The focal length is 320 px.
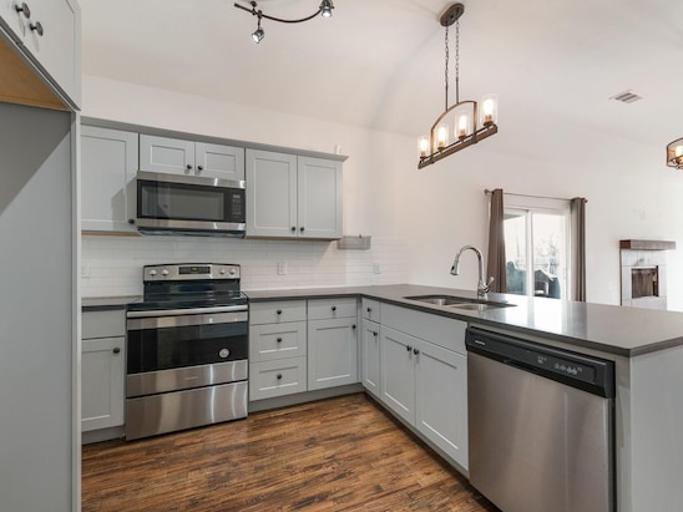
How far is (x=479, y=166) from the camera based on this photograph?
4.17m

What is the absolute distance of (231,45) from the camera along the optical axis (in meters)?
2.58

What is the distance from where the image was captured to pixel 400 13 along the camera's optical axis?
2.31m

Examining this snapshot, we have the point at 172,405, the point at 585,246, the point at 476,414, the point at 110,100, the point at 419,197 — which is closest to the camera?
the point at 476,414

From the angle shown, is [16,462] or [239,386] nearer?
[16,462]

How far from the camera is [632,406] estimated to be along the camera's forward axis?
1024 mm

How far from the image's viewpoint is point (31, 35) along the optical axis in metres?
0.82

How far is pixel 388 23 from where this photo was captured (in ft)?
7.85

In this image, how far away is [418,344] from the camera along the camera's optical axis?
2071 millimetres

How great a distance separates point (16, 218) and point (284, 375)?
6.65 ft

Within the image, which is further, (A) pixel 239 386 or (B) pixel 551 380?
(A) pixel 239 386

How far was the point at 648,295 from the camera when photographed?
551 cm

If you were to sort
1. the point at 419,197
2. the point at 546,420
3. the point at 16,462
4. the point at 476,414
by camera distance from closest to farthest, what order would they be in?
the point at 16,462 → the point at 546,420 → the point at 476,414 → the point at 419,197

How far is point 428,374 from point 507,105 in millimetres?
3101

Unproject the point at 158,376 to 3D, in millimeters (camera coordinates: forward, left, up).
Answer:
(2276, 1275, -847)

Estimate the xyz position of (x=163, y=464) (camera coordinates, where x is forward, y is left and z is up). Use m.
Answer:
(1.97, 1.07, -1.26)

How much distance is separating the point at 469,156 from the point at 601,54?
1.59 m

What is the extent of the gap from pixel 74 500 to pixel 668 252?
8.41m

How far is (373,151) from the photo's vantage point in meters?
3.66

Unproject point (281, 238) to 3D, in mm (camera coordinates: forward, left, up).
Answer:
(3046, 564, 164)

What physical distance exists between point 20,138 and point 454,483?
240 cm

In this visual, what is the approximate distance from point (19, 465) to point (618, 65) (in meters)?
4.59
